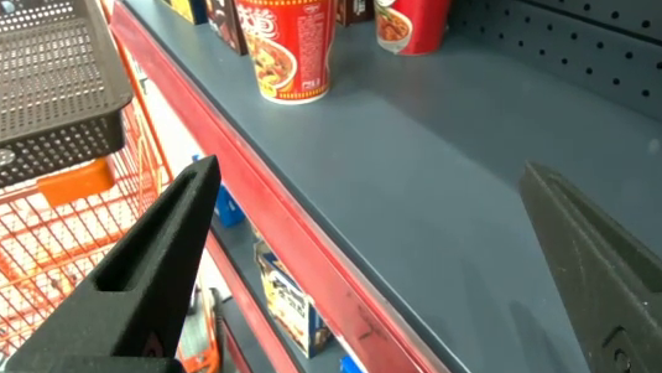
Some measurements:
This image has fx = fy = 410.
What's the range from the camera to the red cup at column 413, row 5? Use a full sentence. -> From the look of it, the red cup at column 413, row 5 is 40.7 centimeters from the camera.
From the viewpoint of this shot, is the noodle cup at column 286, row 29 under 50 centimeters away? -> yes
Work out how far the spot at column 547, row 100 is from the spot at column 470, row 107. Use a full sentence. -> The real-world distance between the spot at column 547, row 100 and the spot at column 470, row 107 is approximately 7.5 centimeters.
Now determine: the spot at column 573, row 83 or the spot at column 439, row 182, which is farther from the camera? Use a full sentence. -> For the spot at column 573, row 83 versus the spot at column 439, row 182, the deeper object is the spot at column 573, row 83.
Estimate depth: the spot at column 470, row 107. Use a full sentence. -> Along the camera's viewing axis, the spot at column 470, row 107 is 37.0 centimeters out.
